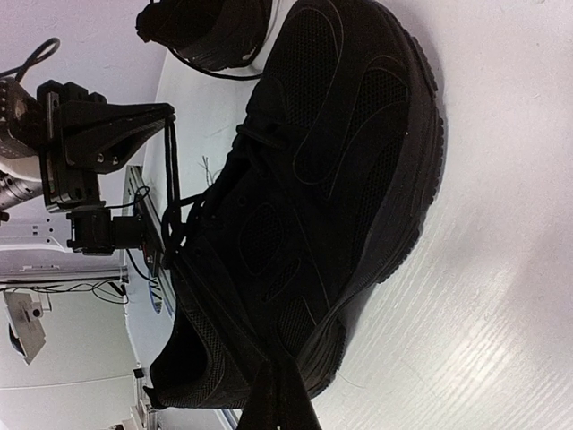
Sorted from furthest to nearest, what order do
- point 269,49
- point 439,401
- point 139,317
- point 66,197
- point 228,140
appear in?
point 139,317, point 228,140, point 269,49, point 66,197, point 439,401

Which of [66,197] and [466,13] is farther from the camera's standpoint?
[66,197]

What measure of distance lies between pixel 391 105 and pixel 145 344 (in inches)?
28.79

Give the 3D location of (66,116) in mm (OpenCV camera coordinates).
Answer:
(-147, -68, 170)

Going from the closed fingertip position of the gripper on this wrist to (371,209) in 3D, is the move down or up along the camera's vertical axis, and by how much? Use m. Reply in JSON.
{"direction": "up", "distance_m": 0.054}

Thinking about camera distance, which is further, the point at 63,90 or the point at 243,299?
the point at 63,90

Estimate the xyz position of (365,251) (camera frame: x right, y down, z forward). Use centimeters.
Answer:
(3.9, 1.6, 13.8)

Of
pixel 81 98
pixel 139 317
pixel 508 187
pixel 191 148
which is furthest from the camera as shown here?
pixel 139 317

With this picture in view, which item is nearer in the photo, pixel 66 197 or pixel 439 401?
pixel 439 401

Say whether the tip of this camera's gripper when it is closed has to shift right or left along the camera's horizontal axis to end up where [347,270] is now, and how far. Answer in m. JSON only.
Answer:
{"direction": "right", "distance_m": 0.029}

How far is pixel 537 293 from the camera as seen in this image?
0.327ft

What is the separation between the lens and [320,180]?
0.417ft

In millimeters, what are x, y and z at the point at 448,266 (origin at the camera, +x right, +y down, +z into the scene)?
(84, 25, 137)

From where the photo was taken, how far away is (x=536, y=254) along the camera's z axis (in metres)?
0.102

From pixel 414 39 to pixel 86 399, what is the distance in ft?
6.795

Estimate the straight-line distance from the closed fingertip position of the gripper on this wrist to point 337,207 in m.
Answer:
0.069

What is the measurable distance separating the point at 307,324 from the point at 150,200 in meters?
0.514

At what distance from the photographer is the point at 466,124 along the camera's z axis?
0.127m

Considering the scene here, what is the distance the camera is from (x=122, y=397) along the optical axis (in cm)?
148.0

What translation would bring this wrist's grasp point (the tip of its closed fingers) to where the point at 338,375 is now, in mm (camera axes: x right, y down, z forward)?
(39, 61, 101)

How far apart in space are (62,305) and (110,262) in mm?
874

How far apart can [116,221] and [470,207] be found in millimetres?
542

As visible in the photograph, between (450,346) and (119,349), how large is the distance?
5.881ft

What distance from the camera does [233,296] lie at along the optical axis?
13.4cm

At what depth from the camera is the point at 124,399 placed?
4.893 feet

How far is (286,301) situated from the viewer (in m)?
0.137

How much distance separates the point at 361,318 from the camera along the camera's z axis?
18.1 centimetres
